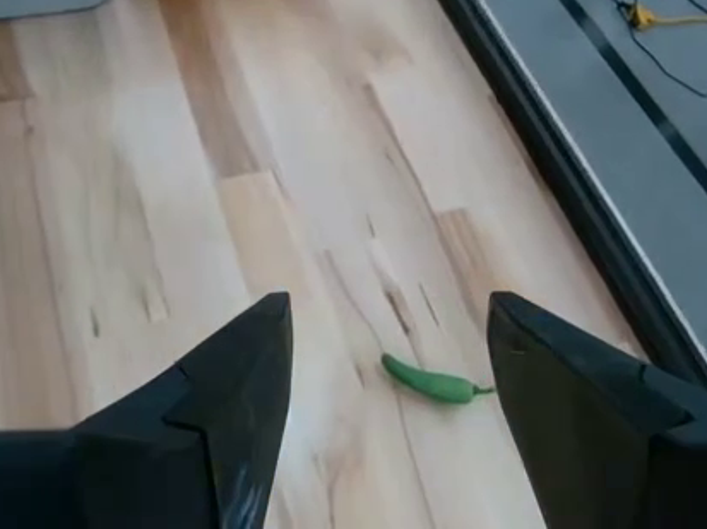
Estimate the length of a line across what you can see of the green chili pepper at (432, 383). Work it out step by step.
Real size ≈ 5.0 cm
Edges: (385, 368), (473, 397)
Size in the image = √((473 - 385)² + (397 - 368)²) = 93 px
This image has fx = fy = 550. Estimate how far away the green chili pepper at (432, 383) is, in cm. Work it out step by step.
Distance = focal length · real size / size in the image = 550 · 5.0 / 93 = 29.6 cm
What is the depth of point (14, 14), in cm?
36.2
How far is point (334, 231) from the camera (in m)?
0.34
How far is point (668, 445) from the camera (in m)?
0.06
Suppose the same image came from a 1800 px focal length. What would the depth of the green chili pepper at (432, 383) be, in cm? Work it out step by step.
Distance = focal length · real size / size in the image = 1800 · 5.0 / 93 = 96.8 cm
